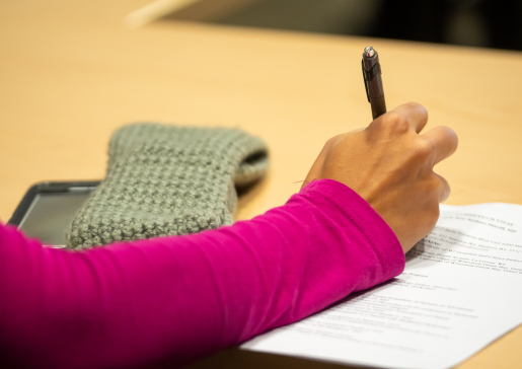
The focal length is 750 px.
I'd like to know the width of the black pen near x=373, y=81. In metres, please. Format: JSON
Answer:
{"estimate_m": 0.013}
